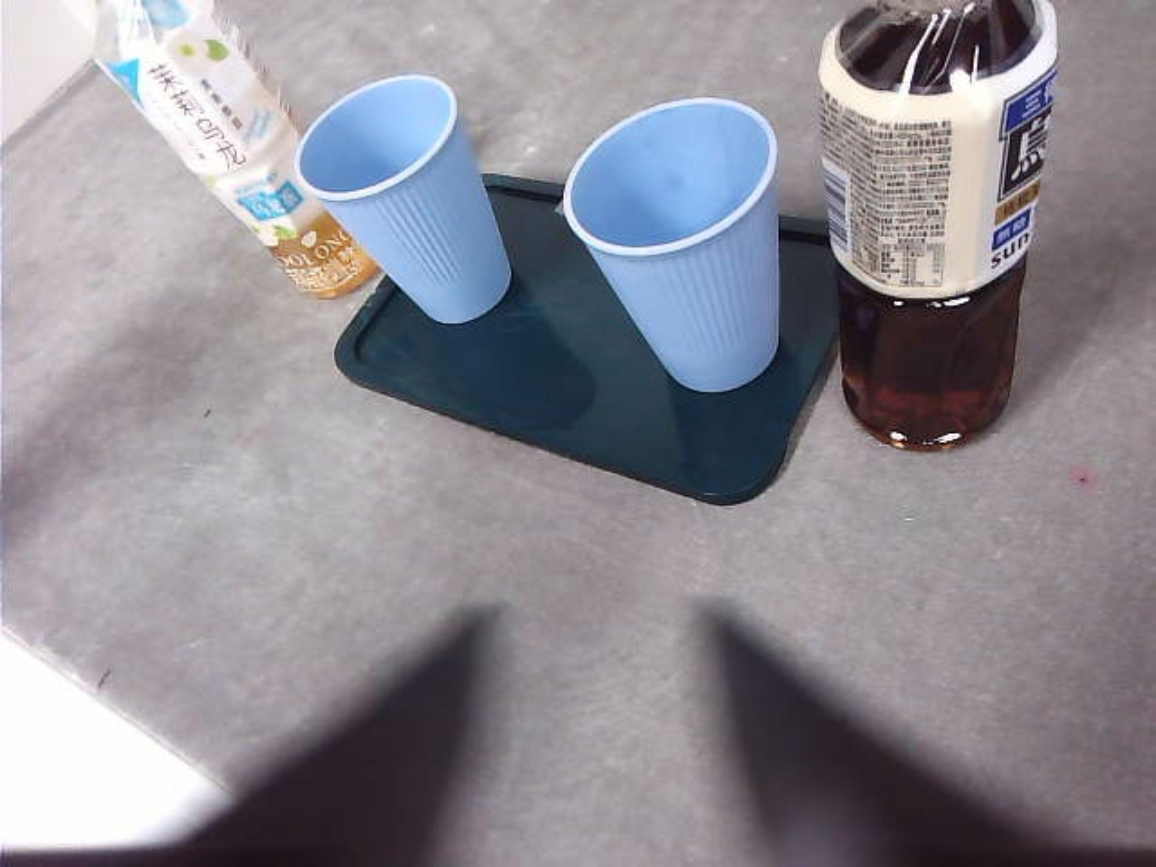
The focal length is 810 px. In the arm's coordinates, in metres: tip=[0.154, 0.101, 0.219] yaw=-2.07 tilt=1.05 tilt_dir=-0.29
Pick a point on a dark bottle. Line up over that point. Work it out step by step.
Dark bottle: at (929, 219)
Going straight down, the gripper lands at: (793, 860)
Error right in the image ≈ 0.078 m
Error up in the image ≈ 0.141 m
Image right, in the arm's axes = (cos(yaw), sin(yaw)) = (cos(-2.07), sin(-2.07)) = (-0.479, -0.878)
Image up, in the arm's axes = (-sin(yaw), cos(yaw)) = (0.878, -0.479)
Move = error right × image right + error up × image up = 0.078 × (-0.479, -0.878) + 0.141 × (0.878, -0.479) = (0.086, -0.136) m
New position = tip + move = (0.154, 0.101) + (0.086, -0.136) = (0.240, -0.035) m
Distance to move = √(0.086² + (-0.136)²) = 0.161 m
Lined up before the move (within 0.02 m)? 0.161 ≥ 0.02, so no
